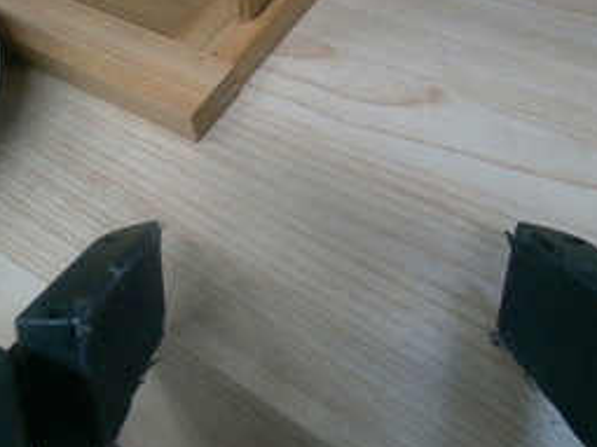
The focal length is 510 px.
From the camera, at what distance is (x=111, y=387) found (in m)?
0.065

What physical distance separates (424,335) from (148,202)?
70 millimetres

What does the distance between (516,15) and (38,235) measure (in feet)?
0.478

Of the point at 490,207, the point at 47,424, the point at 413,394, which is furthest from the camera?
the point at 490,207

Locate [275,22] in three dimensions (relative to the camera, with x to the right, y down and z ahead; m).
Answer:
(-0.007, -0.056, 0.141)

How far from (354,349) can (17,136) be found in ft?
0.334

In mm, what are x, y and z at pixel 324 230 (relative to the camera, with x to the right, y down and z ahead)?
(6, 2, 117)

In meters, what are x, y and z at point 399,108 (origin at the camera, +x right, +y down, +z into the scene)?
(0.026, -0.030, 0.135)

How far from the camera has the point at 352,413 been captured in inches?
3.79

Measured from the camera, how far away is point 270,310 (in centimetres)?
10.7

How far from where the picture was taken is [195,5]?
148mm

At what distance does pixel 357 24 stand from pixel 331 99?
3.1cm

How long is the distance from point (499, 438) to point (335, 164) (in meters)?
0.069

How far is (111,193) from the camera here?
4.80 inches

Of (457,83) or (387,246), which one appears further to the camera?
(457,83)

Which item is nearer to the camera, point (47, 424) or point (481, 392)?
point (47, 424)

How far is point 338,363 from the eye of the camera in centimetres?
10.1

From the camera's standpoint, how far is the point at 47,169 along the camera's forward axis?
4.94 inches

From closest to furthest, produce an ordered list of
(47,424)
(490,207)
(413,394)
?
(47,424) < (413,394) < (490,207)

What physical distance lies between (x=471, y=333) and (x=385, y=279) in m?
0.020

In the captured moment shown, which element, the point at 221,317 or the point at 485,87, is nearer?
the point at 221,317

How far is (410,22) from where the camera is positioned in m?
0.152

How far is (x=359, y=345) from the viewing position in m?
0.103
